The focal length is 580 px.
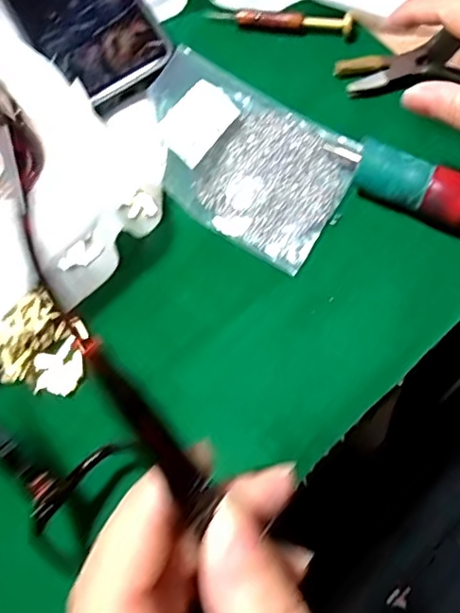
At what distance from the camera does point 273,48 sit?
1.224ft

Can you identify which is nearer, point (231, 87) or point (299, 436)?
point (299, 436)

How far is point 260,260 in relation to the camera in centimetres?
32.2

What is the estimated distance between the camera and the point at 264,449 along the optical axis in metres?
0.294

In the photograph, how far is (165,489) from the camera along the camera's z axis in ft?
0.488

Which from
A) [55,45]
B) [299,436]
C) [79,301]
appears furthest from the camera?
[55,45]

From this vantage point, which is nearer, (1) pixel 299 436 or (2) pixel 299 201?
(1) pixel 299 436

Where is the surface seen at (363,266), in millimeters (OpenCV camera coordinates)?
(75, -22, 318)

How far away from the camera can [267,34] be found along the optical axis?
37.0 cm

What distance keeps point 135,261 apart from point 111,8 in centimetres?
16.7

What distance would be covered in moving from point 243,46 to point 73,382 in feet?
0.779

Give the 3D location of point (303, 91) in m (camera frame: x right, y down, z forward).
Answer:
(0.050, -0.147, 0.382)

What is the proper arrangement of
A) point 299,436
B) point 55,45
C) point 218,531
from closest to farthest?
point 218,531 → point 299,436 → point 55,45

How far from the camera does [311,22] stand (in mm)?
359

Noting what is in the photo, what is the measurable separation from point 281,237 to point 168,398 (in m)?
0.105

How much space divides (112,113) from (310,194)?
0.131m

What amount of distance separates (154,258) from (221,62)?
14.8cm

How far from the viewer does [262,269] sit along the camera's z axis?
0.322 metres

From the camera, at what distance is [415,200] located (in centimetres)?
30.8

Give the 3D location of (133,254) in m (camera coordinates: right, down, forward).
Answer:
(-0.053, -0.029, 0.332)

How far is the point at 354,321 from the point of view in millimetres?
312

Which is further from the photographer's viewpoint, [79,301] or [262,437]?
[79,301]

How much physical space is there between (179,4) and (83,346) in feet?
0.762
